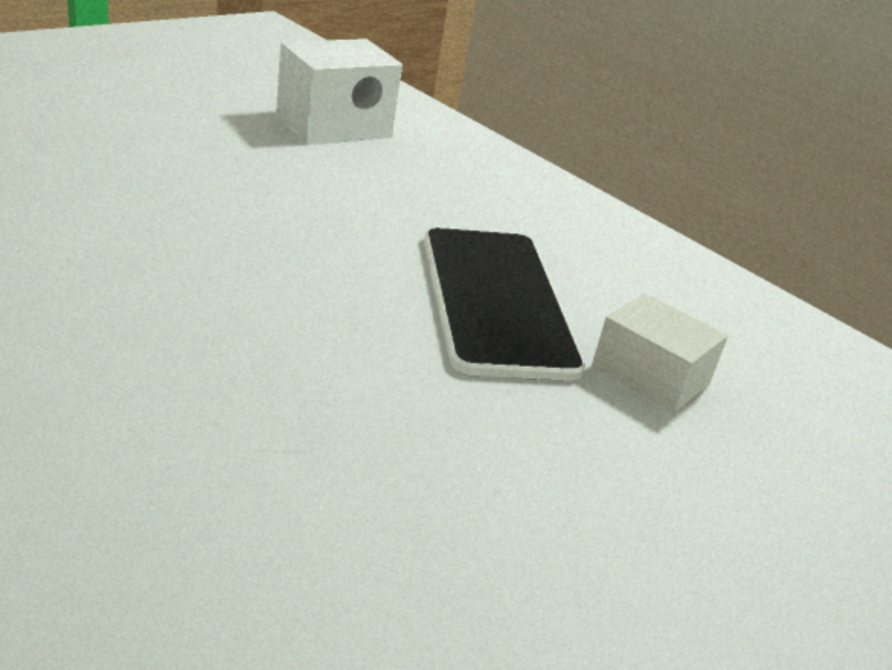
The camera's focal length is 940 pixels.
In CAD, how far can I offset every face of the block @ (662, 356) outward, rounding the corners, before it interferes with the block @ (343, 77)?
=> about 299 mm
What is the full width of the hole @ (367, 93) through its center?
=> about 27 mm
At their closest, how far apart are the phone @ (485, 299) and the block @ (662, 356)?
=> about 7 mm
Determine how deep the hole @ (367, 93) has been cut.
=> about 33 mm
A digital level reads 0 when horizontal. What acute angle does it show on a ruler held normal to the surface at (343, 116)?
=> about 0 degrees
